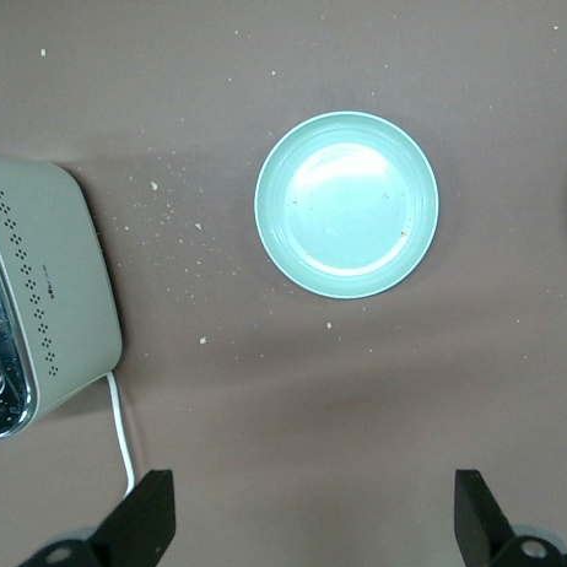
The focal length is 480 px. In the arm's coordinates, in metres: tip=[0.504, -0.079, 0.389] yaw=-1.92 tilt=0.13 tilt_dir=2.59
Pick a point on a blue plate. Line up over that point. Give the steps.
Blue plate: pixel (346, 193)
Spot straight below the gripper: (345, 282)
Gap right in the picture ≈ 0.002 m
Gap up in the picture ≈ 0.099 m
Picture right, in the arm's axes = (cos(yaw), sin(yaw)) = (cos(-1.92), sin(-1.92)) = (-0.342, -0.940)
Picture up, in the arm's axes = (-sin(yaw), cos(yaw)) = (0.940, -0.342)
Move = gap right * picture right + gap up * picture up = 0.002 * (-0.342, -0.940) + 0.099 * (0.940, -0.342) = (0.092, -0.036) m
New position = tip + move = (0.504, -0.079) + (0.092, -0.036) = (0.596, -0.115) m
Distance to move = sqrt(0.092^2 + (-0.036)^2) = 0.099 m
Lined up already (within 0.02 m)? 0.099 >= 0.02, so no
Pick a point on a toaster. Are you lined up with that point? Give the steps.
Toaster: pixel (36, 334)
Spot straight below the gripper: (345, 282)
Gap right in the picture ≈ -0.261 m
Gap up in the picture ≈ -0.013 m
Picture right, in the arm's axes = (cos(yaw), sin(yaw)) = (cos(-1.92), sin(-1.92)) = (-0.342, -0.940)
Picture up, in the arm's axes = (-sin(yaw), cos(yaw)) = (0.940, -0.342)
Move = gap right * picture right + gap up * picture up = -0.261 * (-0.342, -0.940) + (-0.013) * (0.940, -0.342) = (0.077, 0.250) m
New position = tip + move = (0.504, -0.079) + (0.077, 0.250) = (0.581, 0.171) m
Distance to move = sqrt(0.077^2 + 0.250^2) = 0.262 m
Lined up (within 0.02 m)? 0.262 >= 0.02, so no
